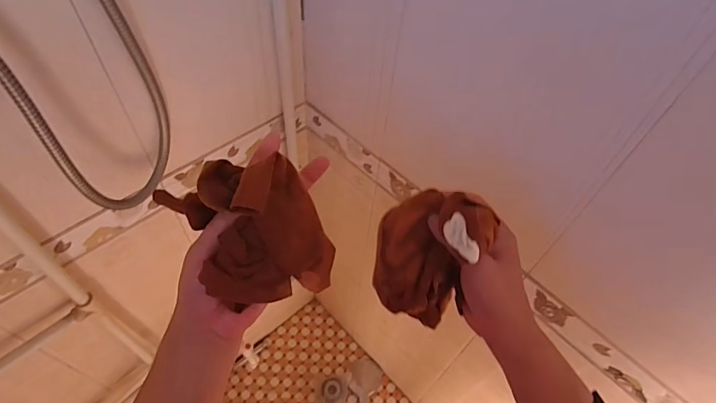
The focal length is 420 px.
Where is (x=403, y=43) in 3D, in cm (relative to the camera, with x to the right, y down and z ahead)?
(6.1, -21.1, 56.3)

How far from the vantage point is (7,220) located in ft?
1.806

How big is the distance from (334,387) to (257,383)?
0.266 metres

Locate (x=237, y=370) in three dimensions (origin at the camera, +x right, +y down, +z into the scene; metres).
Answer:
(-0.401, 0.564, 1.413)

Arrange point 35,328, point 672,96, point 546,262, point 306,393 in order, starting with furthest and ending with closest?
point 306,393, point 35,328, point 546,262, point 672,96

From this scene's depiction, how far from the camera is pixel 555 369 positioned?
1.130ft

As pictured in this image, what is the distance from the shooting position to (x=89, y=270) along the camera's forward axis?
71.2 centimetres

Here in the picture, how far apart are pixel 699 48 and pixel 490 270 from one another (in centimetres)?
23.0

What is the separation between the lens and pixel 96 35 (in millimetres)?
490

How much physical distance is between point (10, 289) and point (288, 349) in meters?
0.971

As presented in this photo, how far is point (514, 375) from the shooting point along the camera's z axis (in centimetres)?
35.9

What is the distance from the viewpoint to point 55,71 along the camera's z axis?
0.485 metres

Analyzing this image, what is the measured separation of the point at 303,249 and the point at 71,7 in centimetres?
39.7

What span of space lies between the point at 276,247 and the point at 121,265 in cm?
59.6

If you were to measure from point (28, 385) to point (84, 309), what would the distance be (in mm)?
236

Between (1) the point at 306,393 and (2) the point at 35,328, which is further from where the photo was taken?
(1) the point at 306,393

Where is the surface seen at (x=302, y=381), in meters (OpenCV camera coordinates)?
(-0.186, 0.599, 1.414)

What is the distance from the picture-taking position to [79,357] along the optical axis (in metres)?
0.824

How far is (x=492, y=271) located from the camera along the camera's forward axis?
35.2 cm

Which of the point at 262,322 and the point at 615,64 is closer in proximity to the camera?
the point at 615,64

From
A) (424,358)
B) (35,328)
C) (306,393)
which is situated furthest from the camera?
(306,393)

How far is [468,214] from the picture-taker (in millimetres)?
338

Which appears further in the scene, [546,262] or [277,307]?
[277,307]
